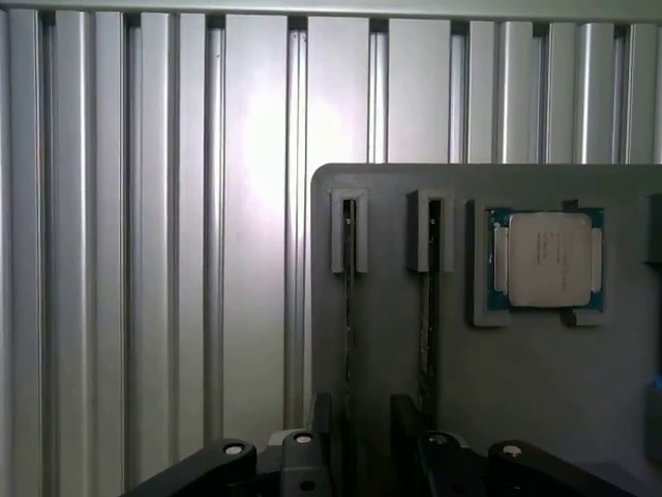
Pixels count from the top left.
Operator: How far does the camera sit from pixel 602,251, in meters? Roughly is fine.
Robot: 0.18 meters
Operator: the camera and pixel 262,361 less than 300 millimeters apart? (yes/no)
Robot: yes
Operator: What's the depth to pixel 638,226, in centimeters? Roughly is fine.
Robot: 19 centimeters
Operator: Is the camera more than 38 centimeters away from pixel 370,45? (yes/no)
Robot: no
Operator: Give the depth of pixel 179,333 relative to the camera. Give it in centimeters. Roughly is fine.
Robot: 20 centimeters
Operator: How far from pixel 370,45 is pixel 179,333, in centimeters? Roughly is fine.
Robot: 17 centimeters
